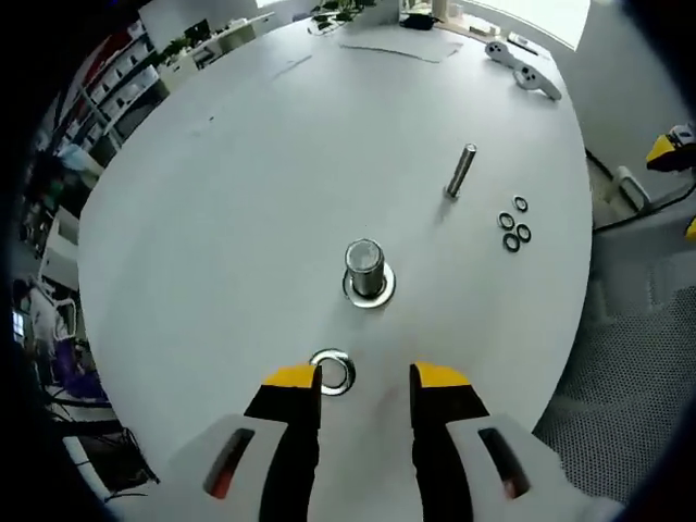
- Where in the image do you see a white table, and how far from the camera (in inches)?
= column 218, row 218, 8 inches
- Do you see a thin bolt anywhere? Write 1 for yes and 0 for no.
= 1
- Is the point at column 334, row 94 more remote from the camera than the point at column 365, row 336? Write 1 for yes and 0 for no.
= 1
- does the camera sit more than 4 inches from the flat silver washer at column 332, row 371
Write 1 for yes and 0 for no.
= 1
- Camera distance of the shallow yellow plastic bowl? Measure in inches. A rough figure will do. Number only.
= No shallow yellow plastic bowl visible.
